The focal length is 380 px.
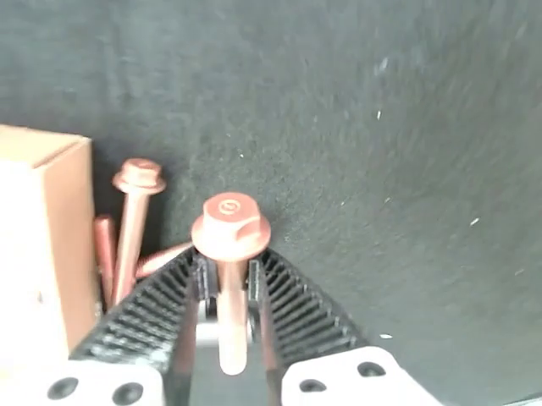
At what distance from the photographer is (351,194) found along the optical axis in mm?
172

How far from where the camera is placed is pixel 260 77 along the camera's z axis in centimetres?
14.9

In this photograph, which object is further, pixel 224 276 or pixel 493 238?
pixel 493 238

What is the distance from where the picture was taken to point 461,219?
176 millimetres

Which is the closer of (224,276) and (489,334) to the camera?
(224,276)

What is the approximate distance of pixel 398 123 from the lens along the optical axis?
0.517ft

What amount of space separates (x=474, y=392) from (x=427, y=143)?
0.148 m

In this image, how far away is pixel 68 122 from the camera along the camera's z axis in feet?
0.518

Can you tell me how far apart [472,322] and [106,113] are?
20.0 centimetres

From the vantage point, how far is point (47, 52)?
14.7 centimetres

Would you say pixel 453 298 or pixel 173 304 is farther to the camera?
pixel 453 298

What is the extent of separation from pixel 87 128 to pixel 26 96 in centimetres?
2.6

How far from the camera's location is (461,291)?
18.9cm

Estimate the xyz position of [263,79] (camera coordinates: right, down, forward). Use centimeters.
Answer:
(0.0, -4.5, 14.9)

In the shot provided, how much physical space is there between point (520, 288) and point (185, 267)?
170 mm

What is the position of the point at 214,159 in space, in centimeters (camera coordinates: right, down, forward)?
(-2.1, -1.6, 16.6)

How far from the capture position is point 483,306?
0.643 feet

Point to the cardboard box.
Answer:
(59,212)
